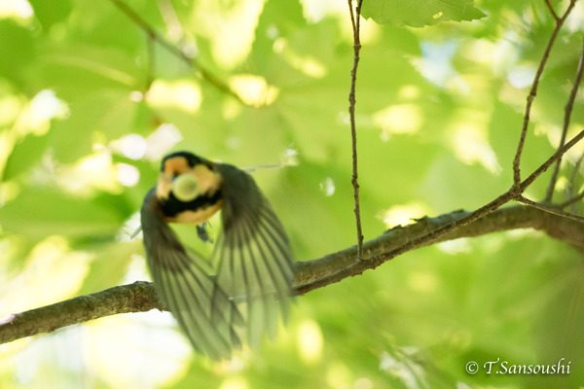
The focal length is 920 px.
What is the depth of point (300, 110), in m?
0.43
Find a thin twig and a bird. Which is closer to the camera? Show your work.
Thin twig: pixel (565, 123), depth ≈ 38.5 cm
Bird: pixel (234, 256), depth ≈ 33.7 cm
Depths: 33.7 < 38.5
Closer to the camera: bird
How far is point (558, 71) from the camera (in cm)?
43.5
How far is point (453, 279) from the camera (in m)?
0.50
